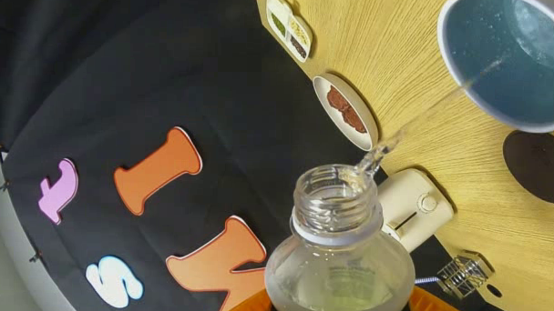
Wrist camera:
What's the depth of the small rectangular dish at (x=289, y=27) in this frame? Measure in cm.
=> 56.2
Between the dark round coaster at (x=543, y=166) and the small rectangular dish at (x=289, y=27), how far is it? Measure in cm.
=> 53.1
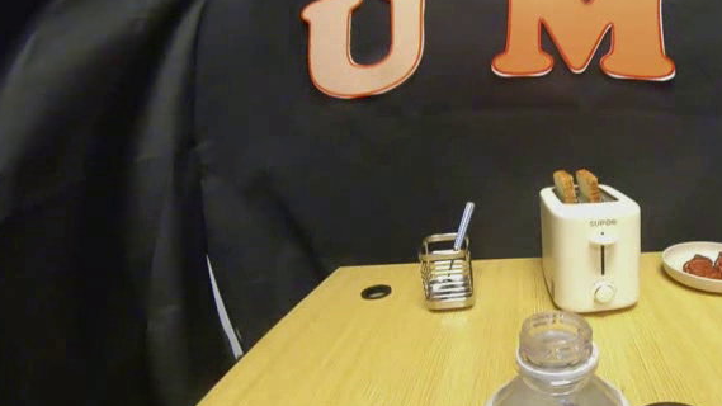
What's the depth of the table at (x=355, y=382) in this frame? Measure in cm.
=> 45.7
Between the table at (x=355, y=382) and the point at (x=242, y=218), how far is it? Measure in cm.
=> 60.9
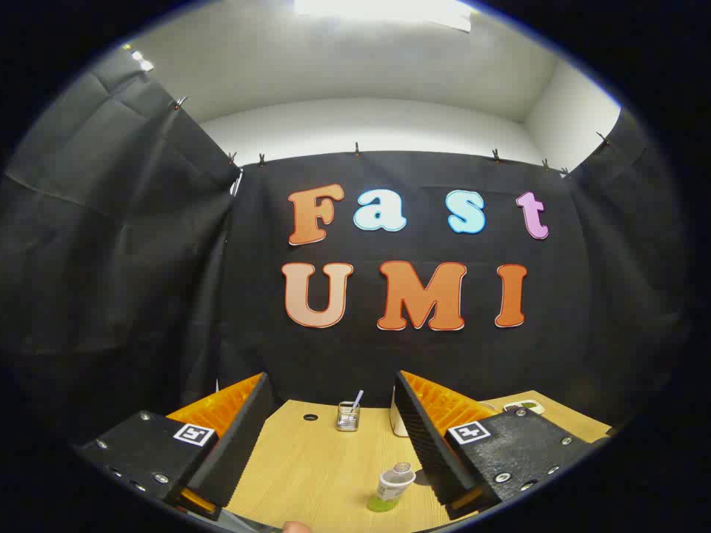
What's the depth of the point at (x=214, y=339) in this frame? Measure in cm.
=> 88.4
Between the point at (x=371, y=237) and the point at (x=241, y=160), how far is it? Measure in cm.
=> 110.2
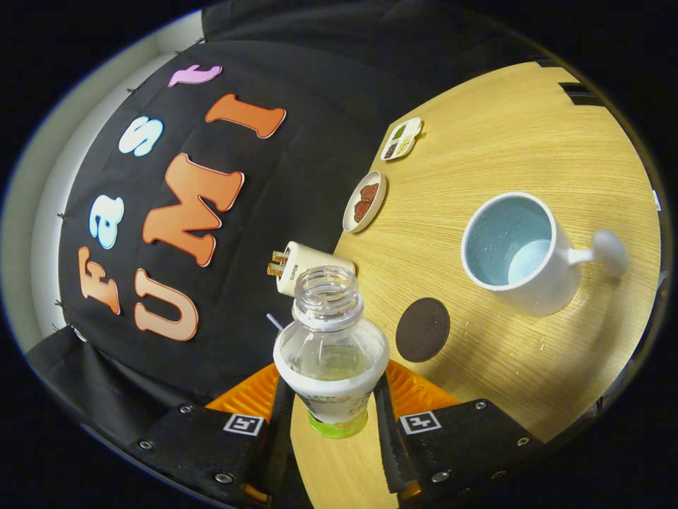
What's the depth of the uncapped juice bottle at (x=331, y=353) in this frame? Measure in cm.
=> 9.8
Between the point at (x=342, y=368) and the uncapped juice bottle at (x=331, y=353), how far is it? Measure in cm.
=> 1.0
